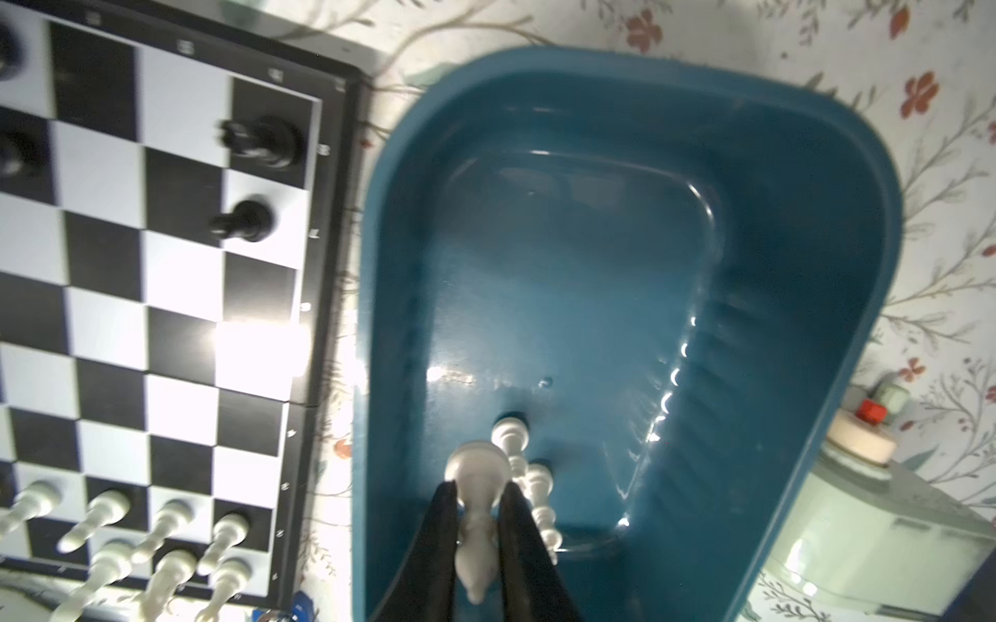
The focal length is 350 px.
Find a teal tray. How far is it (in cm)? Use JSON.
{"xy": [808, 226], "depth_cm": 12.4}
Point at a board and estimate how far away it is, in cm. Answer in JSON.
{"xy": [178, 345], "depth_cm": 16.0}
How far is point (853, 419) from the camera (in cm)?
16.8
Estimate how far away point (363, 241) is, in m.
0.099
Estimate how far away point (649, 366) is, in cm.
18.4
